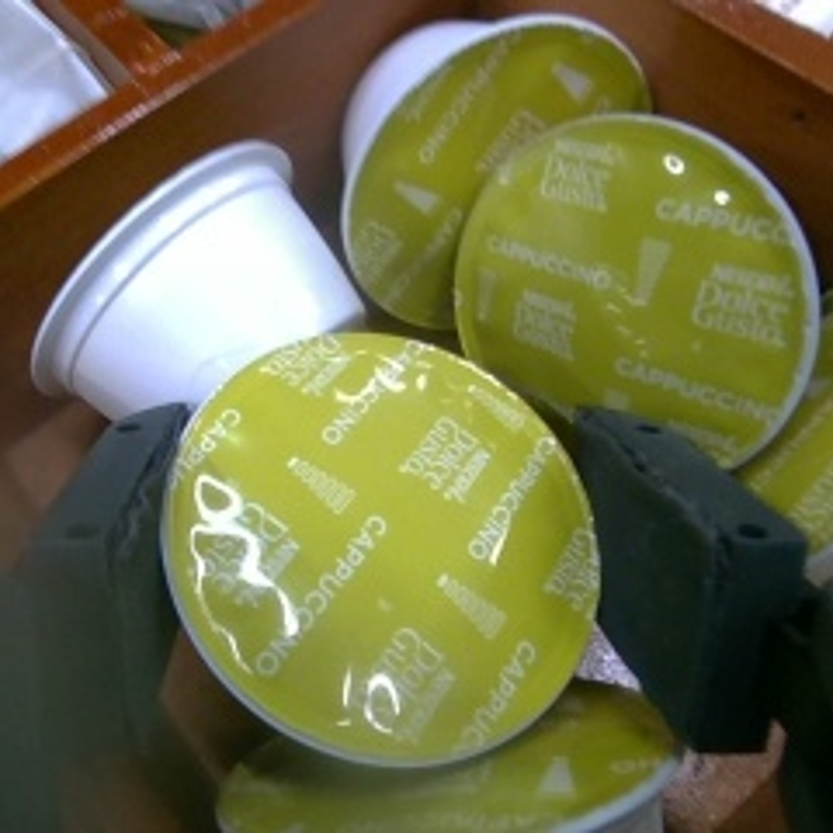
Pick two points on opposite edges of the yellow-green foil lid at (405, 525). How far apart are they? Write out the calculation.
True size ≈ 4.2 cm
Endpoints: (236, 695), (524, 407)
Apparent size = √((524 - 236)² + (695 - 407)²) = 407 px
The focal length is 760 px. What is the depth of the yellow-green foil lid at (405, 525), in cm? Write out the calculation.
Depth = focal length × true size / apparent size = 760 × 4.2 / 407 = 7.8 cm
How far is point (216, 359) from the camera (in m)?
0.103
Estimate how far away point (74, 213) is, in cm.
11.3
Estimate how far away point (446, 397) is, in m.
0.081
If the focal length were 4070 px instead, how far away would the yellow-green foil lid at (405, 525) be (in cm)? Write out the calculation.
Depth = focal length × true size / apparent size = 4070 × 4.2 / 407 = 42.0 cm
